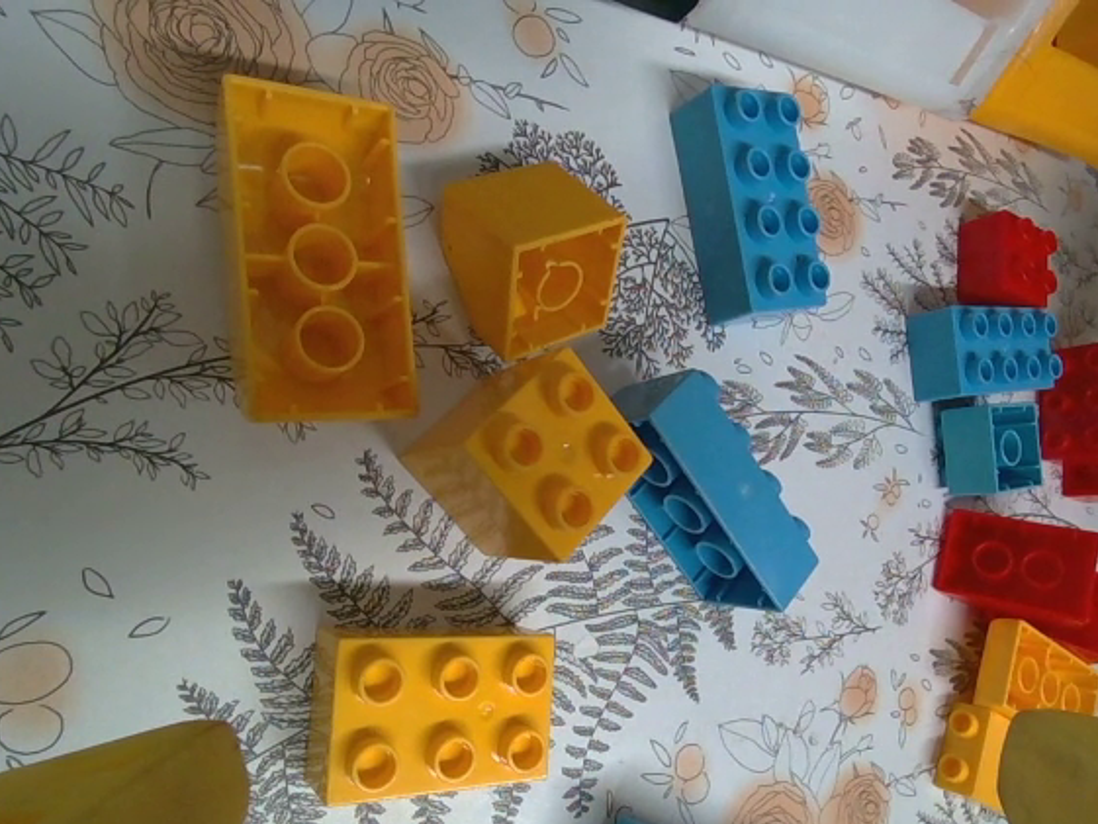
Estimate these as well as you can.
**Question:** I'm wondering whether the blue brick at 738,147 is less wide than 2.5 cm. Write 1 for yes and 0 for no.
**Answer:** 0

**Question:** Can you see whether the blue brick at 738,147 or the blue lego at 967,351 is farther from the camera?
**Answer:** the blue lego

**Question:** What width must the gripper clear to close on the blue lego at 967,351?
**Answer:** around 3.1 cm

**Question:** how big is the blue brick at 738,147 lengthwise
**Answer:** around 6.3 cm

